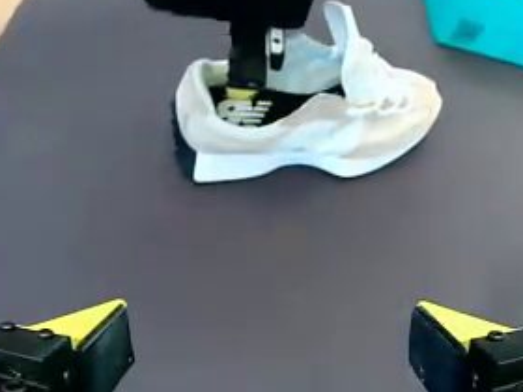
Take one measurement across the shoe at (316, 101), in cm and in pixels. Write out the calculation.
Physical span ≈ 22.4 cm
Opposite edges: (190, 158), (393, 67)
Apparent span = √((393 − 190)² + (158 − 67)²) = 222 px
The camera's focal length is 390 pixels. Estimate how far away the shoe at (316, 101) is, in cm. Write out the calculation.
Distance = focal length × physical span / apparent span = 390 × 22.4 / 222 = 39.4 cm
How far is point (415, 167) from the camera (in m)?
0.429
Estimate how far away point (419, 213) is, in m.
0.404
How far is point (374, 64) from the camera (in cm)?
36.7
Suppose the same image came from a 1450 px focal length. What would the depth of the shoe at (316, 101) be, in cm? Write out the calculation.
Distance = focal length × physical span / apparent span = 1450 × 22.4 / 222 = 146.3 cm
